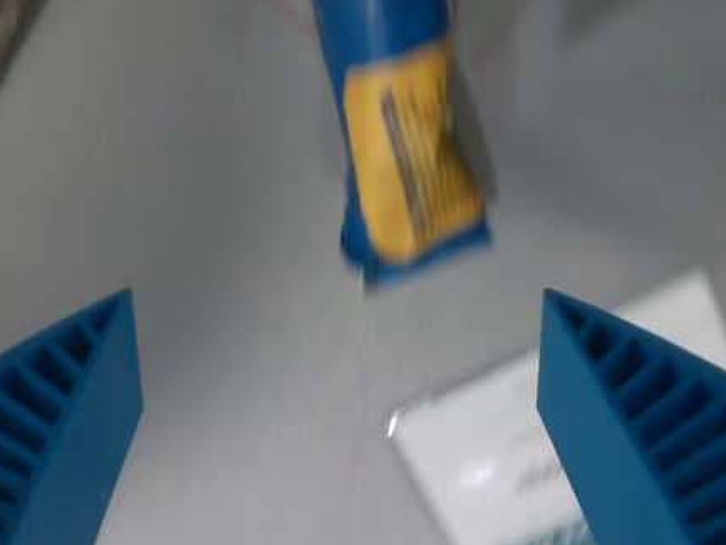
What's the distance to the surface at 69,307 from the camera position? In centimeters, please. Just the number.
29.5
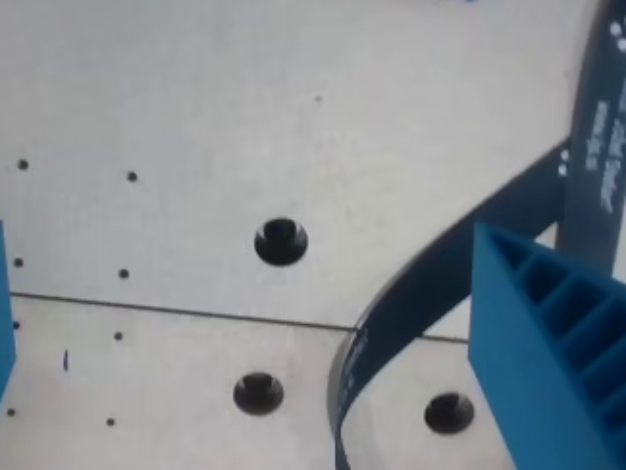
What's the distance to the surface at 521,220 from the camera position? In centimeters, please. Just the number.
39.4
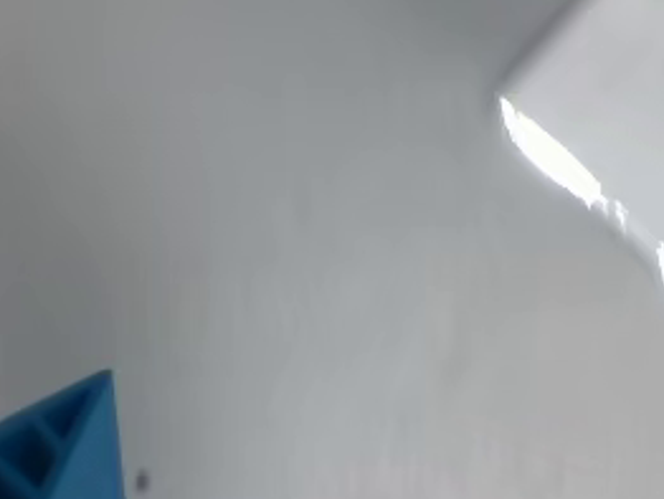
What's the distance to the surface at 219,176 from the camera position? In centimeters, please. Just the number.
33.9
